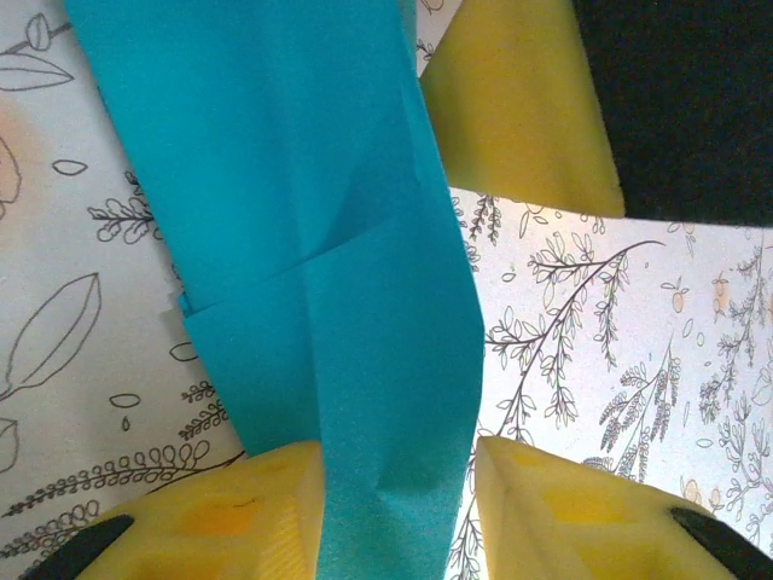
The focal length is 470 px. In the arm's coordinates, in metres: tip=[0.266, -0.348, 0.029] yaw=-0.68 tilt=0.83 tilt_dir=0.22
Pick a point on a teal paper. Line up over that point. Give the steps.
Teal paper: pixel (272, 123)
Spot straight below the gripper: (398, 462)
Offset right in the picture ~ -0.028 m
Offset up in the picture ~ 0.065 m
Picture right, in the arm's axes = (cos(yaw), sin(yaw)) = (cos(-0.68), sin(-0.68)) = (0.778, -0.629)
Picture up, in the arm's axes = (-sin(yaw), cos(yaw)) = (0.629, 0.778)
Move = offset right * picture right + offset up * picture up = -0.028 * (0.778, -0.629) + 0.065 * (0.629, 0.778) = (0.019, 0.068) m
New position = tip + move = (0.266, -0.348) + (0.019, 0.068) = (0.285, -0.280) m
Length of the move = sqrt(0.019**2 + 0.068**2) = 0.071 m
Lined up before moving (within 0.02 m)? 0.071 >= 0.02, so no
